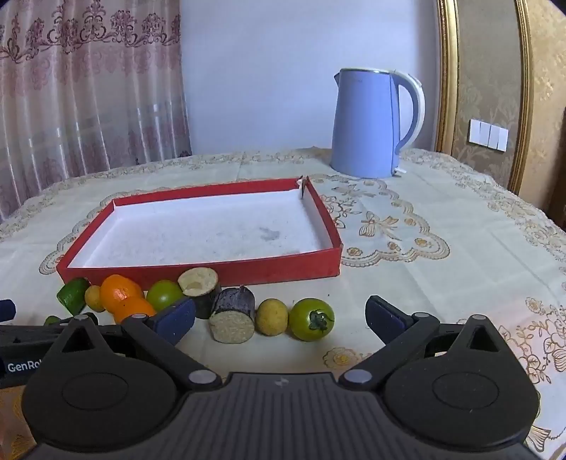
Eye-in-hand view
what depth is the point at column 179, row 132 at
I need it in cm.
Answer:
128.9 cm
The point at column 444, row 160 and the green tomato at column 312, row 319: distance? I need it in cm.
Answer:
73.7 cm
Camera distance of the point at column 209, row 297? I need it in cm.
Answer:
20.3 cm
